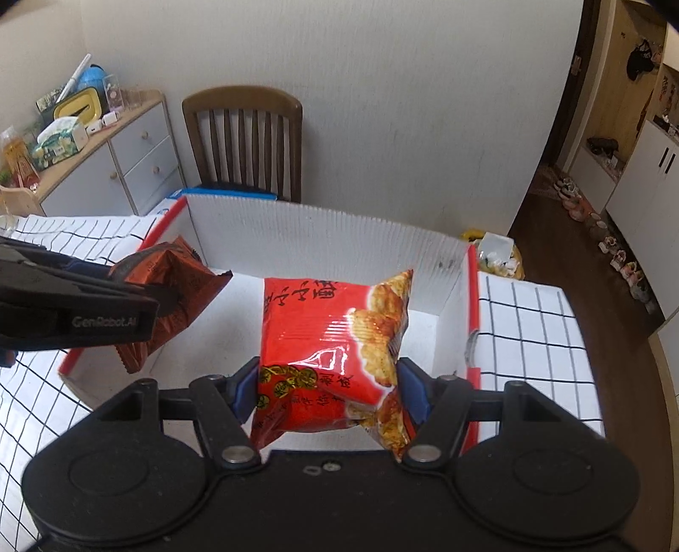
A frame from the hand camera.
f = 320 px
The bright red crisp bag at x=326, y=344 is at a depth of 121 mm.
From the spot at x=586, y=389 to the bright red crisp bag at x=326, y=344 it is 343 mm.
Taking depth into account, the spot at x=526, y=208 and the spot at x=534, y=330 are 1917 mm apart.
The distance between the lens and the spot at x=185, y=215 is 286 mm.
Of the spot at x=586, y=389 and the spot at x=110, y=125, the one nearer the lens is the spot at x=586, y=389.
The range from the camera to the spot at x=526, y=208 is 1795 mm.
